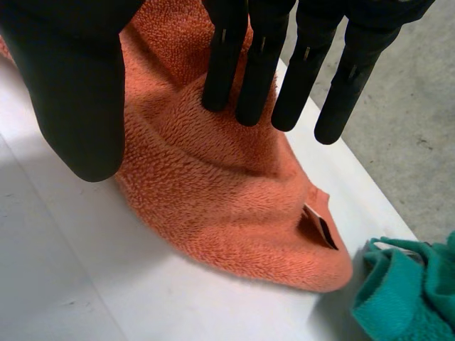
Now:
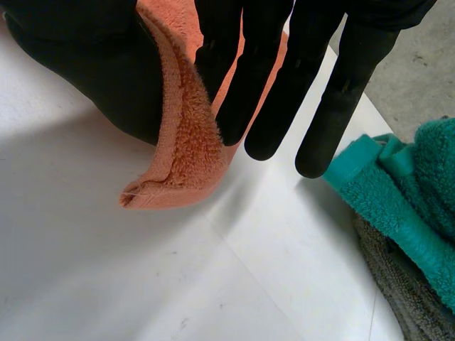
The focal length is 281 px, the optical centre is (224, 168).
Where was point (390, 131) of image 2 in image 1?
[397, 214]
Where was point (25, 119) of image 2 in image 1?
out of view
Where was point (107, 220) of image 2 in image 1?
out of view
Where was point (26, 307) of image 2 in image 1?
out of view
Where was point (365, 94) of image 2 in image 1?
[367, 173]
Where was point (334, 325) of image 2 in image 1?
out of view
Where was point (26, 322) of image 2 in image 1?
out of view
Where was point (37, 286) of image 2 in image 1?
out of view
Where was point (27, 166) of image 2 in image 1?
out of view
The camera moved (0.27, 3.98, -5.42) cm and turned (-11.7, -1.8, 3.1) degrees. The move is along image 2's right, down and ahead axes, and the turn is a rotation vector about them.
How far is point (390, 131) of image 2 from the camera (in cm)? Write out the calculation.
Match in image 1: (397, 214)
Lens distortion: small
Corrected for the turn = (397, 214) rotated by (11.7, 1.8, -3.1) degrees = (408, 147)
Parallax in x = 408 − 390 = 18 px
Pixels from centre = 408 − 224 = 184 px
Depth = (focal length × move right − pixels from centre × move ahead) / parallax = (281 × 0.27 − 184 × (-5.42)) / 18 = (75.87 − (-997.28)) / 18 = 1073.15 / 18 = 59.6 cm
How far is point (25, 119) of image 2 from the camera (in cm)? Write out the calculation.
Match in image 1: out of view, so can't triangulate
Estimated depth ≈ 13.3 cm
